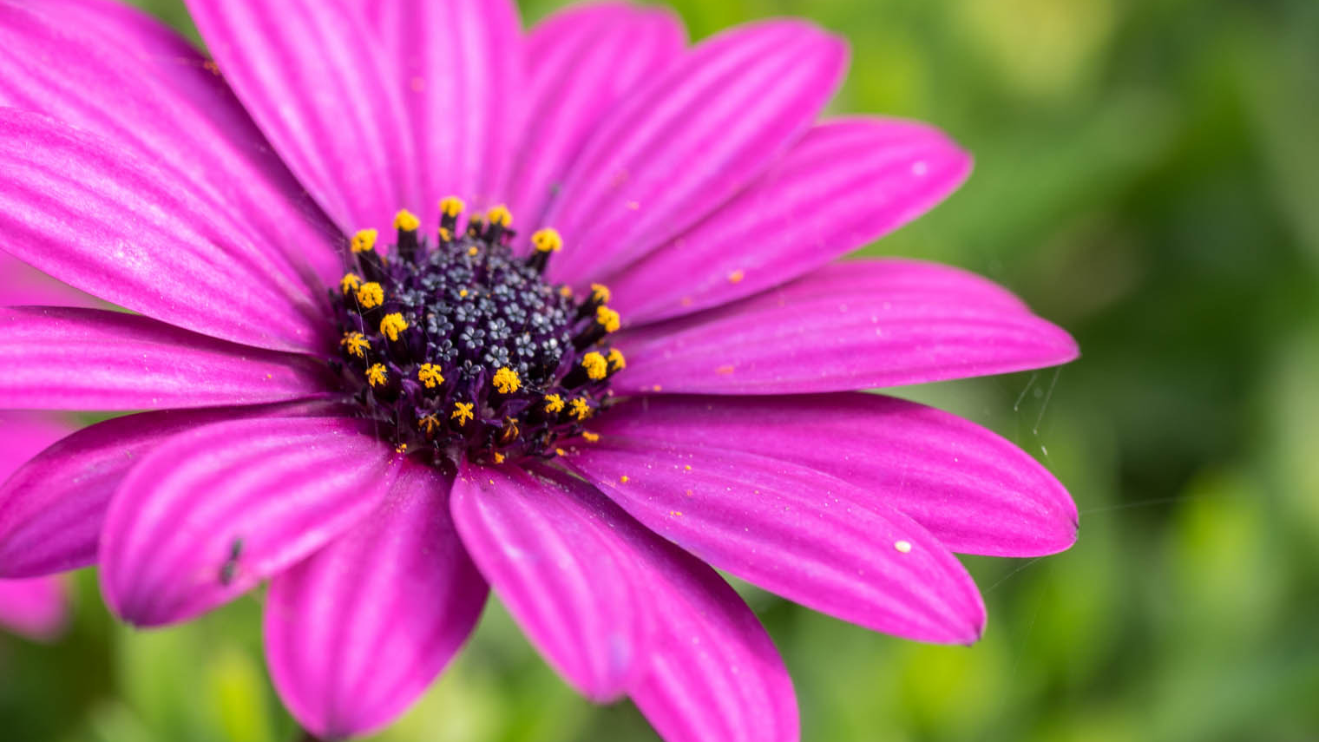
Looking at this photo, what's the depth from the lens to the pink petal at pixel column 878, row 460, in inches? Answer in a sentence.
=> The pink petal at pixel column 878, row 460 is at a depth of 4.6 in.
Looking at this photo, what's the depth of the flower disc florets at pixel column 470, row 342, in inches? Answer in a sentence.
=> The flower disc florets at pixel column 470, row 342 is at a depth of 5.0 in.
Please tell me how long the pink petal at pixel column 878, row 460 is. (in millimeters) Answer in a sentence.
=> The physical length of the pink petal at pixel column 878, row 460 comes to roughly 22 mm.
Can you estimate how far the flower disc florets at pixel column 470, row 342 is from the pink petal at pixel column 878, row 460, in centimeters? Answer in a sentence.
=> The direct distance between the pink petal at pixel column 878, row 460 and the flower disc florets at pixel column 470, row 342 works out to 2.3 cm.
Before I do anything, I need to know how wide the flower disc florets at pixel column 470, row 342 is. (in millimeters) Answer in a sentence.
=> The width of the flower disc florets at pixel column 470, row 342 is 13 mm.
